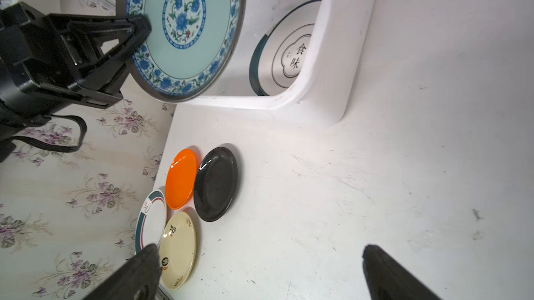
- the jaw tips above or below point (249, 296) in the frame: above
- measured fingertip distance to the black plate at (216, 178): 39.2 centimeters
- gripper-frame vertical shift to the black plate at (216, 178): down: 20.4 centimeters
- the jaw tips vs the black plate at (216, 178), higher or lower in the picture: lower
